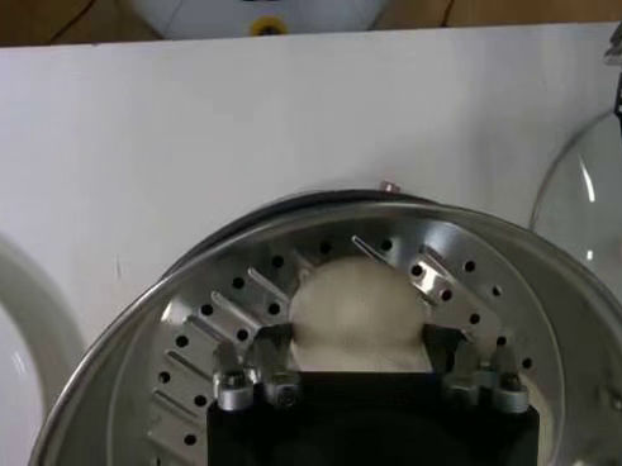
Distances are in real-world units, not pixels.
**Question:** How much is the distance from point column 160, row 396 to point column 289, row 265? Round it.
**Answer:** They're about 10cm apart.

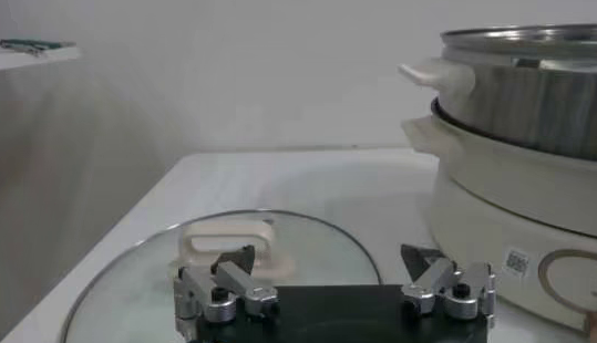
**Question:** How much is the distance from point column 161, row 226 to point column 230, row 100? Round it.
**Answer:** They're about 29cm apart.

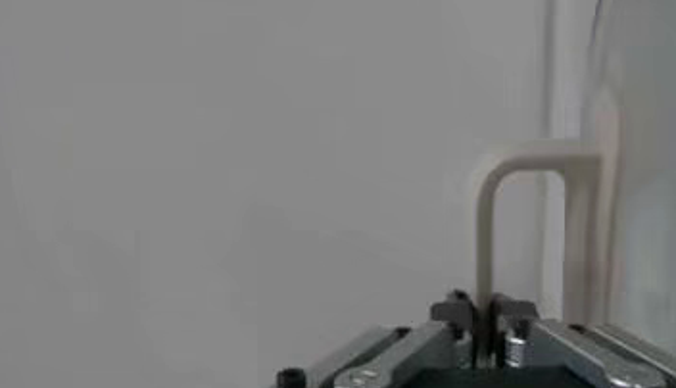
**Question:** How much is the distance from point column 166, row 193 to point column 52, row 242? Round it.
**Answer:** They're about 12cm apart.

